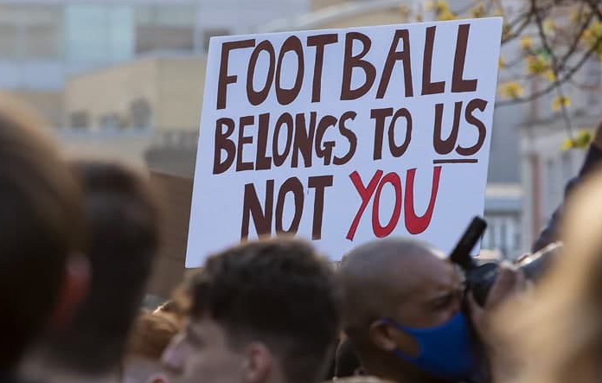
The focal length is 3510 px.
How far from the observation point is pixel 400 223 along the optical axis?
1078cm

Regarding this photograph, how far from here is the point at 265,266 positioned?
5851 mm

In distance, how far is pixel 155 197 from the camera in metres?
4.57

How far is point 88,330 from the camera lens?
4305 mm

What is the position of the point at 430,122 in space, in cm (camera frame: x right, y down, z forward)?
(41, -22, 1102)

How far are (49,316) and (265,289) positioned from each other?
2.26 m

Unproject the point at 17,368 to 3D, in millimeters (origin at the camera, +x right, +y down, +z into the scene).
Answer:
(-286, 179, 3537)

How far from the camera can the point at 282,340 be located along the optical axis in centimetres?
580

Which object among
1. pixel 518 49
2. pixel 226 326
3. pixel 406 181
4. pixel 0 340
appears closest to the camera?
pixel 0 340

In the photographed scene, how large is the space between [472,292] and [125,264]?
2.42 metres

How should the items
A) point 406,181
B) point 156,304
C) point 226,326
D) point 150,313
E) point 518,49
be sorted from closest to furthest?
point 226,326
point 150,313
point 406,181
point 156,304
point 518,49

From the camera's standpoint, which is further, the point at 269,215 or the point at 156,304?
the point at 156,304

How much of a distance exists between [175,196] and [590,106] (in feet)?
202

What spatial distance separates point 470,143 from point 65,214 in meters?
7.30

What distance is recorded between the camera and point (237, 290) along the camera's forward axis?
5.85m

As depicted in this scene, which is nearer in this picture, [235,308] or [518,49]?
[235,308]

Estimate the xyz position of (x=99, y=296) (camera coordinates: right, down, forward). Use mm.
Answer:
(-247, 128, 4291)

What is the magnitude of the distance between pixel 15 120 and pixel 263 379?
2173 millimetres

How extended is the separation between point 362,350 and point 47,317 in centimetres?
351

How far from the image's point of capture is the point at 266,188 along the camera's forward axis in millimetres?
11305

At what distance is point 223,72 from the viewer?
1175 cm

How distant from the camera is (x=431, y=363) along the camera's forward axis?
6.89 m

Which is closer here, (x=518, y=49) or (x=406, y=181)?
(x=406, y=181)
